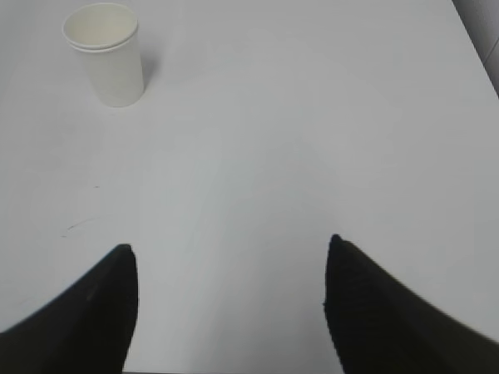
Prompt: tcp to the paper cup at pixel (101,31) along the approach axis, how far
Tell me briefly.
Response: Something like 36.9 cm.

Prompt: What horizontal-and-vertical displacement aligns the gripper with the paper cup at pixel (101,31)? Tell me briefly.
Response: Move 13.1 cm left and 4.1 cm up to align with the paper cup at pixel (101,31).

